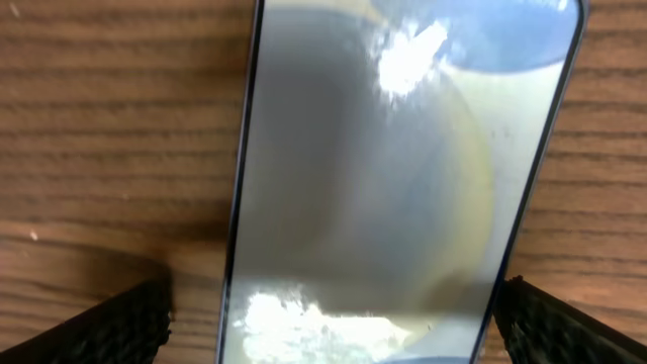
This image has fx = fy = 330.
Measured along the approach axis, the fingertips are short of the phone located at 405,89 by 1.6 cm.
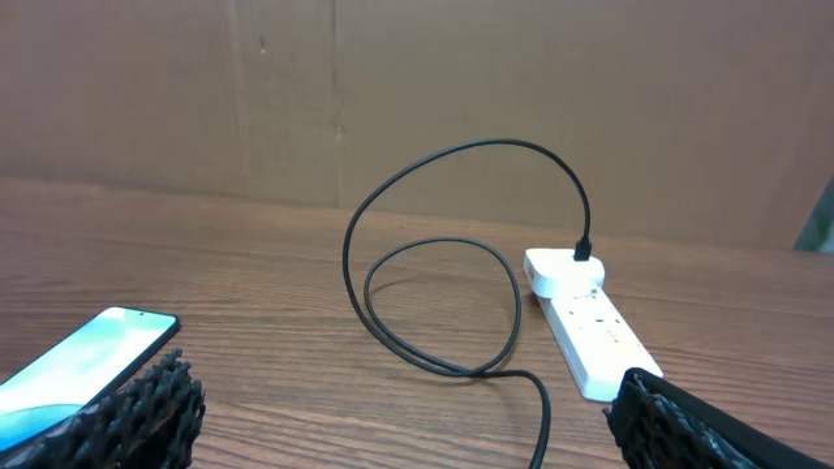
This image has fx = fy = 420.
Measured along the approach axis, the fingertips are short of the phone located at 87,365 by 17.8 cm.
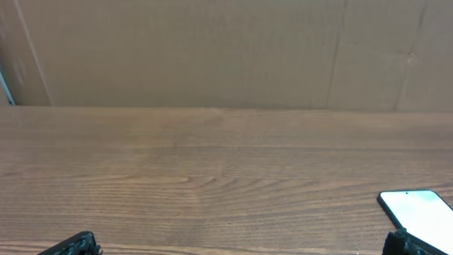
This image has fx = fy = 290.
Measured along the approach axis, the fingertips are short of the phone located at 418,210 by 19.5 cm.
